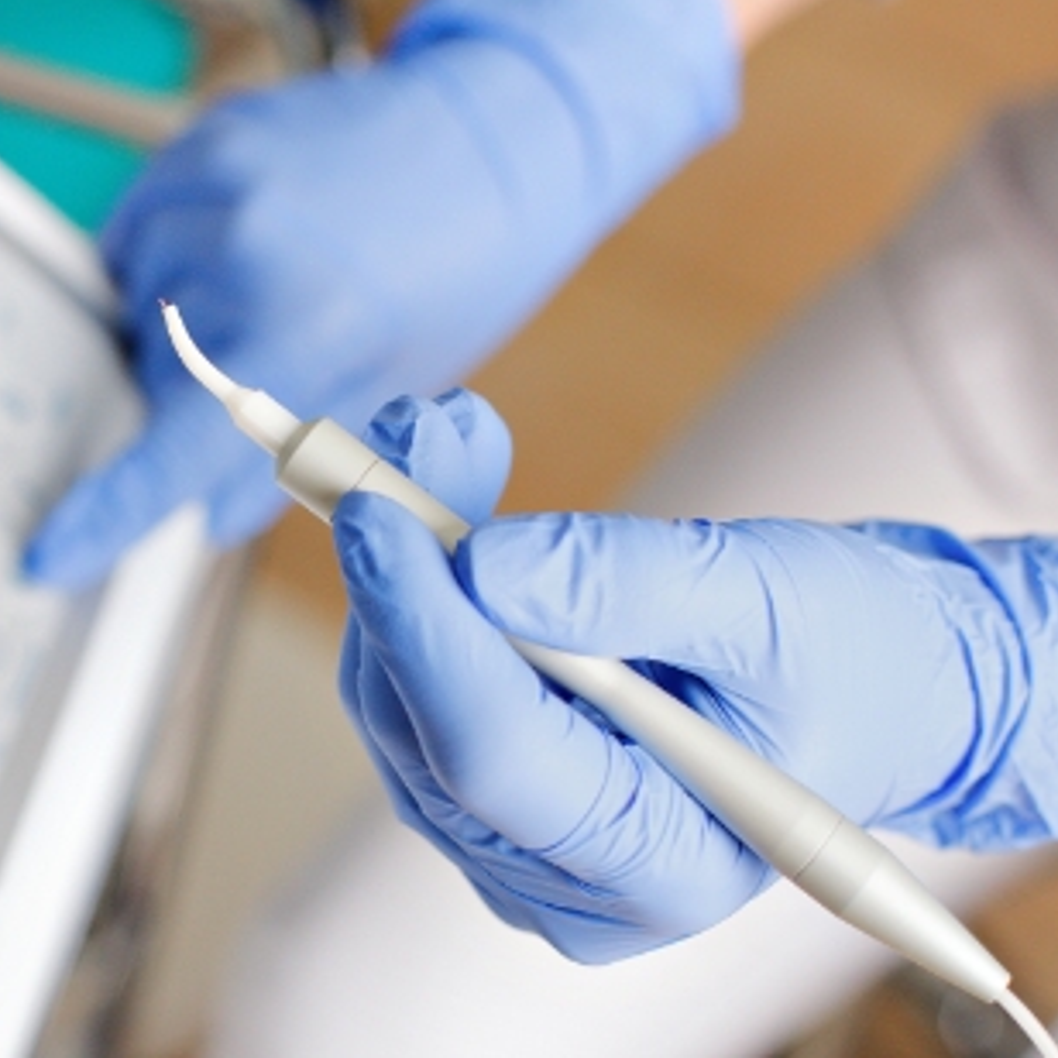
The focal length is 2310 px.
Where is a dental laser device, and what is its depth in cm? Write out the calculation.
Location: (657, 723)
Opposite edges: (163, 310), (1056, 1052)
Span in the image = √((1056 − 163)² + (1052 − 310)²) = 1161 px
Actual span ≈ 17.8 cm
Depth = focal length × actual span ÷ span in the image = 2310 × 17.8 ÷ 1161 = 35.4 cm
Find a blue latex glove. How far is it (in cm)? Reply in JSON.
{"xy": [726, 647], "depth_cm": 38.9}
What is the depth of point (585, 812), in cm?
38.1
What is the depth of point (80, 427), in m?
0.557
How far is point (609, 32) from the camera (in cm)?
62.0
